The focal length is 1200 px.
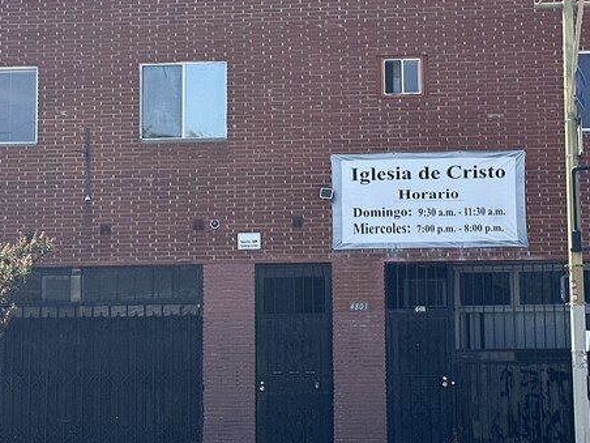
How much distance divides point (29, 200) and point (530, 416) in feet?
26.9

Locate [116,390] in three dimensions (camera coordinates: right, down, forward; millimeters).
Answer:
(-2670, 2519, 18119)

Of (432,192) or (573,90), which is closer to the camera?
(573,90)

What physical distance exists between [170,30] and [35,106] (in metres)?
2.39

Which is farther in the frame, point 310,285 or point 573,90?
point 310,285

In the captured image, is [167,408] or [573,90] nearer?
[573,90]

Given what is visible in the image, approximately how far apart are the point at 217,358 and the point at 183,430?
1197 mm

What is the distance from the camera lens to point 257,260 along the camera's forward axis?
58.8 feet

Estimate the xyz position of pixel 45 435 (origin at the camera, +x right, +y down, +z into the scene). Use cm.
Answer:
(-375, 320, 1817)

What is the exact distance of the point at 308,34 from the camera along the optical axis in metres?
18.2

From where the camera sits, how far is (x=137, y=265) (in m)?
18.2

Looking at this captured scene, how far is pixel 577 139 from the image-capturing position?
15.0 m

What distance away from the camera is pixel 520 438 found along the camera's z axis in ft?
57.8

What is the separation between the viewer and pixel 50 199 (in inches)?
722

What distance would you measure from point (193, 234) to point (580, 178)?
5847 millimetres

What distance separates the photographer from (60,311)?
60.0 ft

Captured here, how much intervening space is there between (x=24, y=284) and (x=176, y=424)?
3109 millimetres

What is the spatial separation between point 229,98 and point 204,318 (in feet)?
11.0

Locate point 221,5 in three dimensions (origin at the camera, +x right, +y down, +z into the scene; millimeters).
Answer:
(-1138, -3318, 18322)

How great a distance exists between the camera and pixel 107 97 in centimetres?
1838

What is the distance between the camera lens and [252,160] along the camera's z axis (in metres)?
18.1
